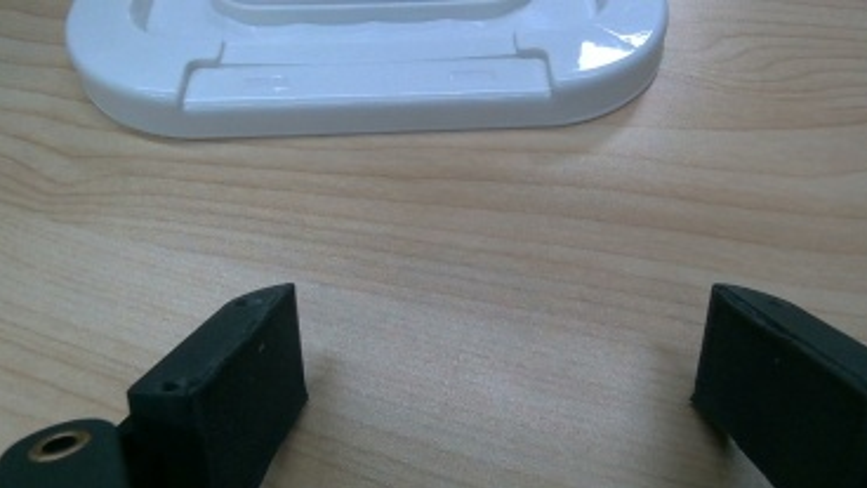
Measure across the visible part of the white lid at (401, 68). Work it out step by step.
Actual size: about 15.2 cm
Edge pixels: (76, 68), (656, 68)
Size in the image = 656 - 76 = 580 px
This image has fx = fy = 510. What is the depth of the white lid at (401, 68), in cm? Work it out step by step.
Depth = focal length * actual size / size in the image = 510 * 15.2 / 580 = 13.4 cm
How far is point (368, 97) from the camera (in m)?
0.128
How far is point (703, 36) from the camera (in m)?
0.155
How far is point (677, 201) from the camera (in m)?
0.125
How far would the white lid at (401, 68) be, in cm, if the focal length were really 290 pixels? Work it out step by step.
Depth = focal length * actual size / size in the image = 290 * 15.2 / 580 = 7.6 cm
